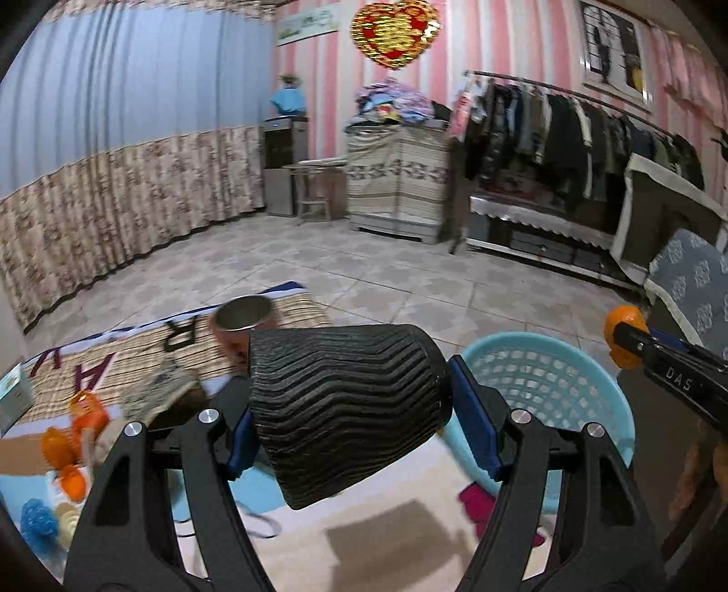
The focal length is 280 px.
The light-blue basket located at [555, 378] sits 0.32 m from the camera.
Measured point to point, the patterned mat located at [137, 355] and pixel [496, 109] are 2.01 m apart.
Checking the black ribbed paper cup located at [346, 405] against the patterned mat located at [137, 355], the farther from the camera turns out to be the patterned mat.
Pixel [447, 181] lies at roughly 1.85 m from the camera.
